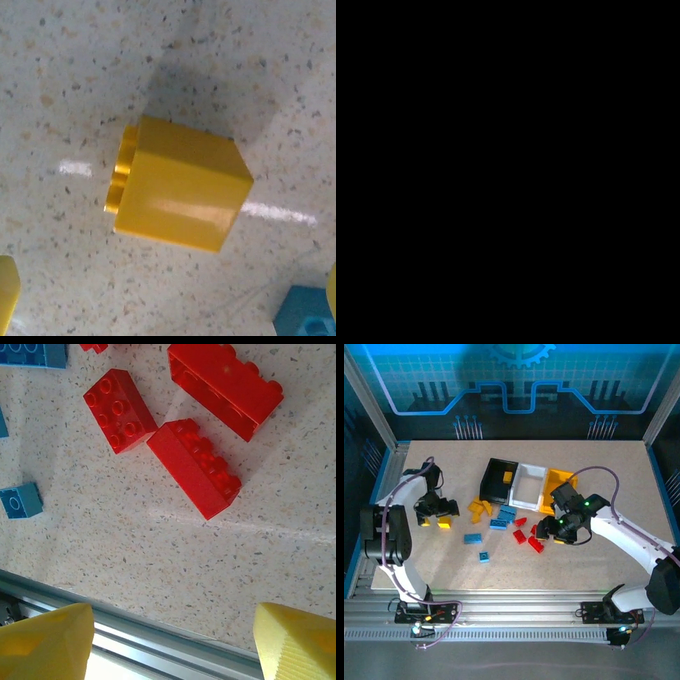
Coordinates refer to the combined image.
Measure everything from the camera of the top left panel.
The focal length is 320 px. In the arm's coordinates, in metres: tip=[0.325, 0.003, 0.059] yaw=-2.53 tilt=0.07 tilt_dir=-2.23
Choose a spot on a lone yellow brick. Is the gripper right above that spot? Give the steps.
Lone yellow brick: pixel (180, 184)
Spot straight below the gripper: (168, 237)
Offset right in the image ≈ 0.004 m
Offset up in the image ≈ 0.021 m
Image right, in the arm's axes = (cos(yaw), sin(yaw)) = (cos(-2.53), sin(-2.53)) = (-0.819, -0.574)
Image up, in the arm's axes = (-sin(yaw), cos(yaw)) = (0.574, -0.819)
Move = offset right × image right + offset up × image up = 0.004 × (-0.819, -0.574) + 0.021 × (0.574, -0.819) = (0.009, -0.019) m
Goal = tip + move = (0.325, 0.003) + (0.009, -0.019) = (0.334, -0.016) m
Length of the move = √(0.009² + (-0.019)²) = 0.021 m
Lined up (within 0.02 m)? 0.021 ≥ 0.02, so no
